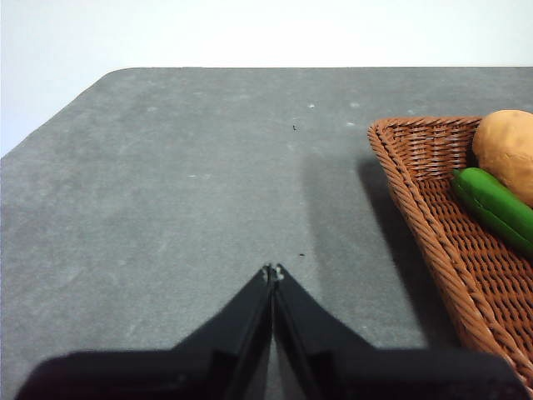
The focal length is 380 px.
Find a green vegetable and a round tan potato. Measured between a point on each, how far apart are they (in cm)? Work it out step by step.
Green vegetable: pixel (487, 199), depth ≈ 30.5 cm
Round tan potato: pixel (504, 133), depth ≈ 32.1 cm
Difference in the image plane ≈ 6.0 cm
Depth difference = 32.1 - 30.5 = 1.6 cm
Straight-line distance = sqrt(difference in the image plane^2 + depth difference^2) = sqrt(6.0^2 + 1.6^2) = 6.2 cm
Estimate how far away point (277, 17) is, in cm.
67.9
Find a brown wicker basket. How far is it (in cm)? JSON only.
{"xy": [484, 279], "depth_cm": 26.6}
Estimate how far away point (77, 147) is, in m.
0.45
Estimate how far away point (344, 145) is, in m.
0.46
